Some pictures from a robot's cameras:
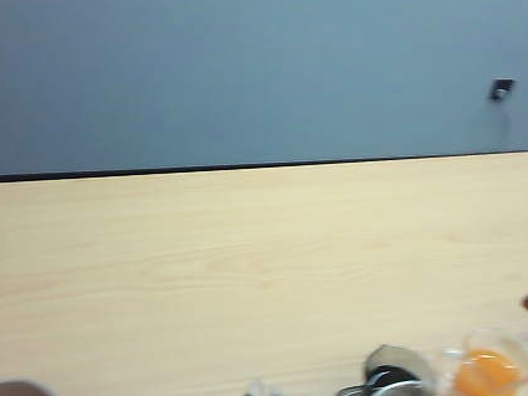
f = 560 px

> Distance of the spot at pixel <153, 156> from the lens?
Approx. 198cm
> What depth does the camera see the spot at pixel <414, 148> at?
Approx. 230cm
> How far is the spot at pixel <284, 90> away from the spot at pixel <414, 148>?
Approx. 67cm
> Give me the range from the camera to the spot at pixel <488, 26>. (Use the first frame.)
Approx. 205cm
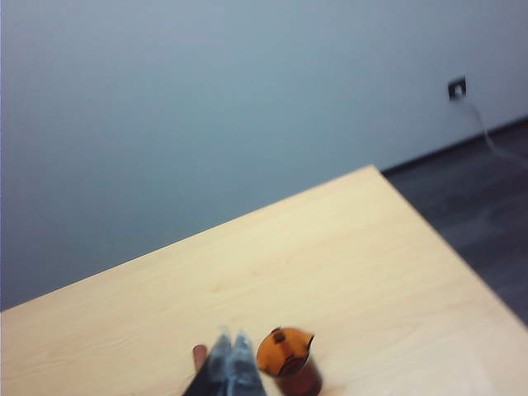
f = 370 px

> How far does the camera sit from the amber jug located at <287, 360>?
Approx. 44cm
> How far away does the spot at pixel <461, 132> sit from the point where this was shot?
Approx. 203cm
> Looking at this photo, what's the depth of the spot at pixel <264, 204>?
Approx. 203cm
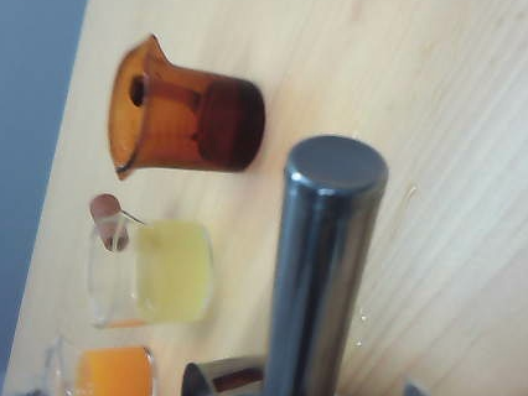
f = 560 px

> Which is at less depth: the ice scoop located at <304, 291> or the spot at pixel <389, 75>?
The ice scoop located at <304, 291>
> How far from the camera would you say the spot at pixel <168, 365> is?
Approx. 36cm
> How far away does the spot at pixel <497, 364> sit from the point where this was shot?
Approx. 16cm
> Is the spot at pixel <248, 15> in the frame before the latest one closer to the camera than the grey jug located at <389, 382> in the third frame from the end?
No
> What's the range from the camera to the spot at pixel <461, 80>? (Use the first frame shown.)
Approx. 216cm
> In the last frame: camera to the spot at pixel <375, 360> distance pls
Approx. 20cm
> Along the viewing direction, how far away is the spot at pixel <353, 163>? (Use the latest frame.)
Approx. 10cm
